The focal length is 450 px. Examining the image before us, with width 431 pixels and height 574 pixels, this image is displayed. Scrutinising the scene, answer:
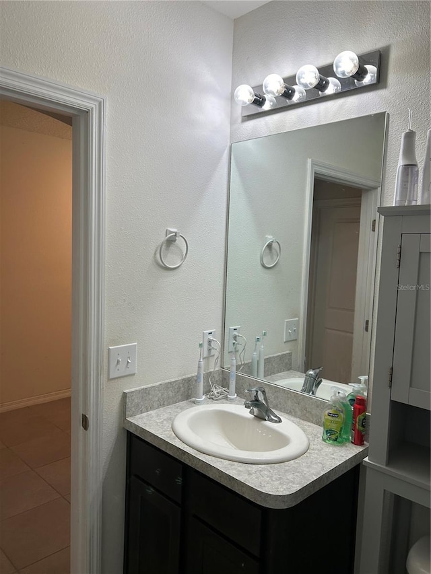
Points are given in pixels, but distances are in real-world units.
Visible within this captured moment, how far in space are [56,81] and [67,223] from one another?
105 inches

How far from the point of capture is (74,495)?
1729 millimetres

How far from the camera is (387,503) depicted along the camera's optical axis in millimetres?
1386

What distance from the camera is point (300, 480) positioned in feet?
4.33

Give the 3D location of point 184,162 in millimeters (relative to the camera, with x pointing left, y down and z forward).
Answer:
(130, -517, 1863)

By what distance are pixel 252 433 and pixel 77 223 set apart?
40.2 inches

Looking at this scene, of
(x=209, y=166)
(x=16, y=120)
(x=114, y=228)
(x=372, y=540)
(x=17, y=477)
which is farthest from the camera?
(x=16, y=120)

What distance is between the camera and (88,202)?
5.16 feet

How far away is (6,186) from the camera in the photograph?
141 inches

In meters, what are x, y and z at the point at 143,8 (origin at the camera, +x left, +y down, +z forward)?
(0.27, -1.03, 1.66)

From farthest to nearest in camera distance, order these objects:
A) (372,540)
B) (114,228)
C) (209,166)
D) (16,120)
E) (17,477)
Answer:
1. (16,120)
2. (17,477)
3. (209,166)
4. (114,228)
5. (372,540)

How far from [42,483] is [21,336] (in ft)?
4.80

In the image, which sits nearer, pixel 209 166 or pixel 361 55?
pixel 361 55

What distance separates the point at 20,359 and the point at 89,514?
8.02ft

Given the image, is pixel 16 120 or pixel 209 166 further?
pixel 16 120

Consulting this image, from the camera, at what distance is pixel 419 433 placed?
149 centimetres

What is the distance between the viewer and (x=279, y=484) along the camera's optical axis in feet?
4.25

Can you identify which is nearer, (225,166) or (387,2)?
(387,2)

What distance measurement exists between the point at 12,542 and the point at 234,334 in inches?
59.5

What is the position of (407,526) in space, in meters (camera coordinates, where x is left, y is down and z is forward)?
(-0.65, 0.81, 1.52)

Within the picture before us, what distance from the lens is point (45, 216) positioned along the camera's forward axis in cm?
384

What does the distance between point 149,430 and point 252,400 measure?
1.34 ft

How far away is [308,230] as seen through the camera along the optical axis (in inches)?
71.7
